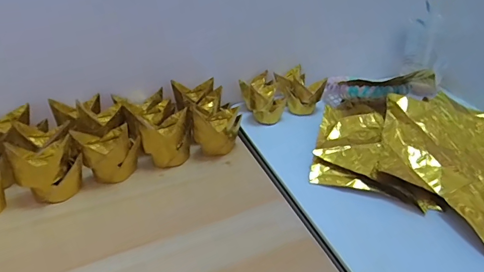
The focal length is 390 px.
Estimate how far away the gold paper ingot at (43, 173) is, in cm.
41.1
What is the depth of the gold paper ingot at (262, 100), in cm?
56.8
